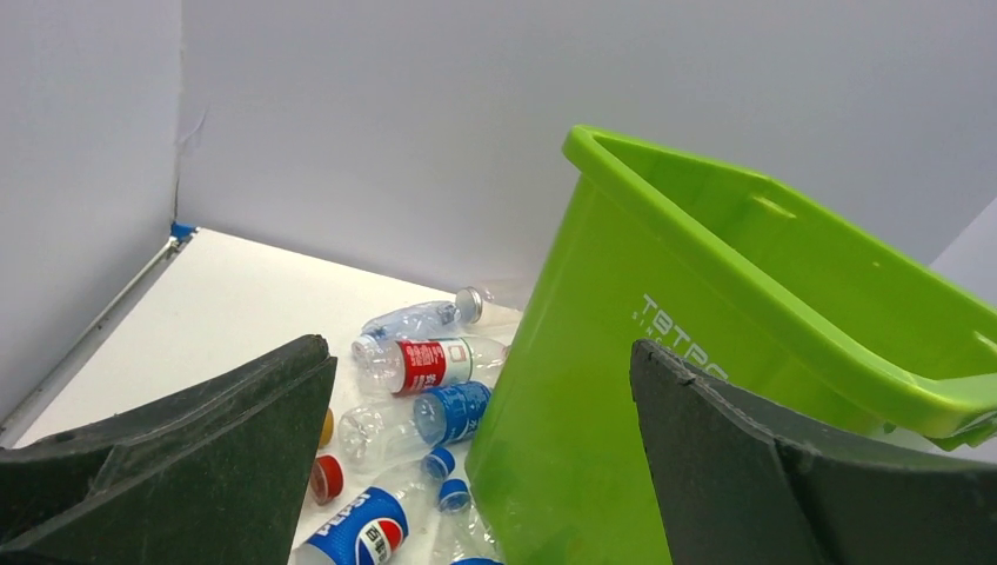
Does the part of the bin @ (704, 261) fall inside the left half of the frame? no
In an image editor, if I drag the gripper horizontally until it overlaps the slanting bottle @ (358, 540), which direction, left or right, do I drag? left
